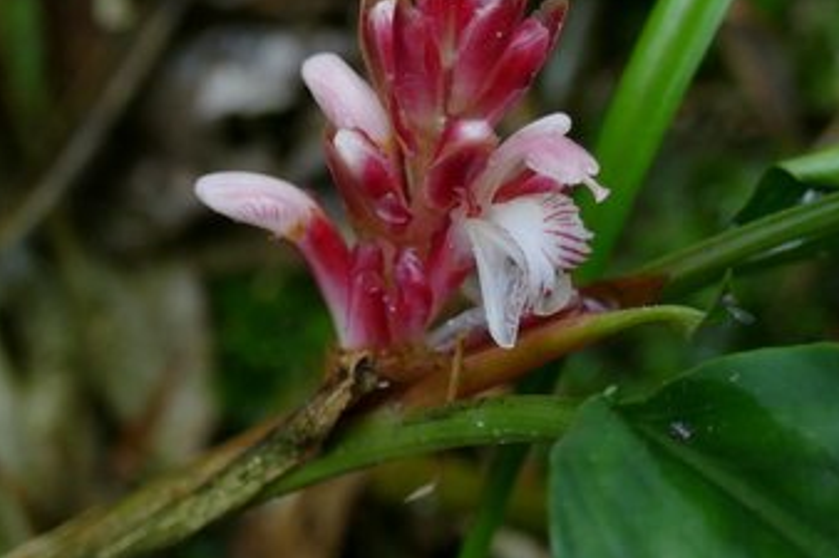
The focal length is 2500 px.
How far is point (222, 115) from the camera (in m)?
0.429
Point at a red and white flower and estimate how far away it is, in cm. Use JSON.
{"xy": [438, 155], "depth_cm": 24.7}
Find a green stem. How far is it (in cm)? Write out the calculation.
Pixel: (435, 435)
Edge pixels: (261, 494), (579, 405)
Span in pixels = √((579 - 261)² + (494 - 405)²) = 330 px
Physical span ≈ 3.3 cm
Distance from the camera = focal length · physical span / span in pixels = 2500 · 3.3 / 330 = 25.0 cm
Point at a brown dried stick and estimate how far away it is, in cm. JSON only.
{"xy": [98, 544], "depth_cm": 27.1}
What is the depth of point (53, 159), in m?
0.415
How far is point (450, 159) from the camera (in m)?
0.245
